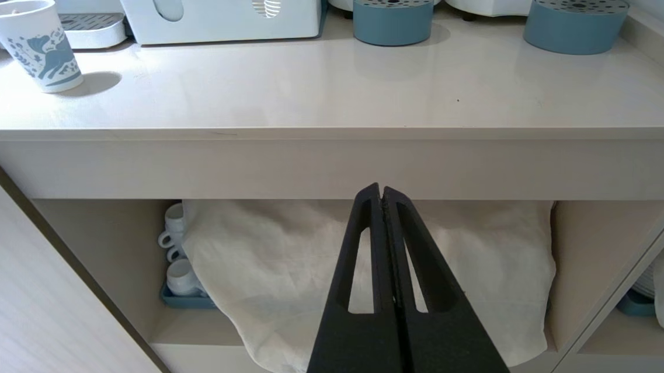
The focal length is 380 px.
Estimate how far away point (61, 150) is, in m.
0.421
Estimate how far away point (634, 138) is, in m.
0.380
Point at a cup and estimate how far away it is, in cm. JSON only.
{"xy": [183, 283], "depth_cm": 76.7}
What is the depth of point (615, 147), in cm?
39.1
